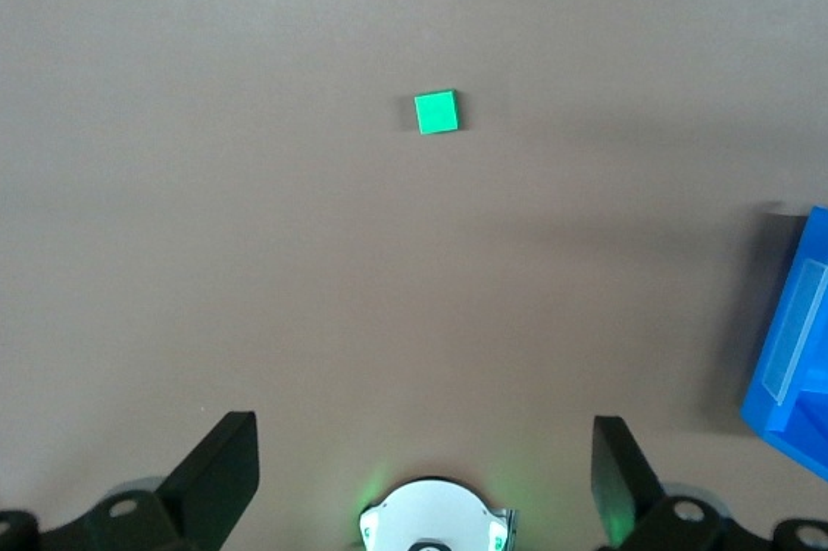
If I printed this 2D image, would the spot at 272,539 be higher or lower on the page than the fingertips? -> Lower.
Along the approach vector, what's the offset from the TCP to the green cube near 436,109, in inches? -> Approx. 14.9 inches.
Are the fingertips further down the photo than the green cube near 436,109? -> Yes.
